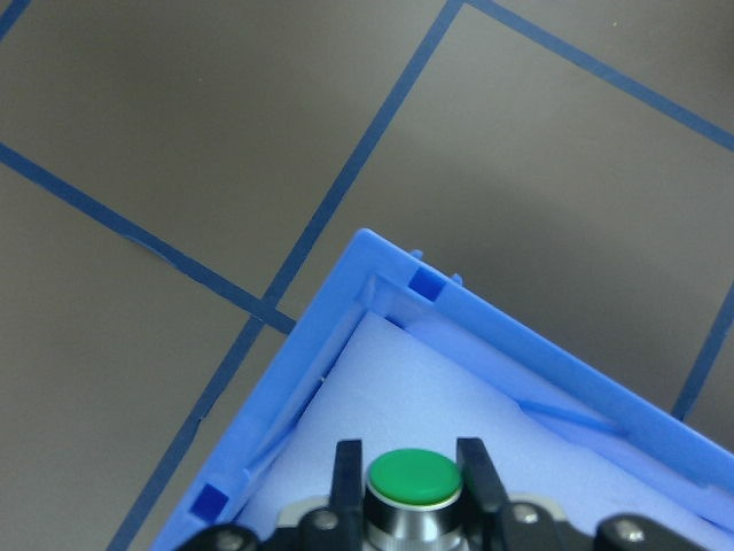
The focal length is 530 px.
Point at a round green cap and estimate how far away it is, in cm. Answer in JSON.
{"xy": [411, 476], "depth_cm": 14.5}
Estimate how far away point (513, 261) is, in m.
0.319
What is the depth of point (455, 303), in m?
0.176
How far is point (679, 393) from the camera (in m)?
0.310
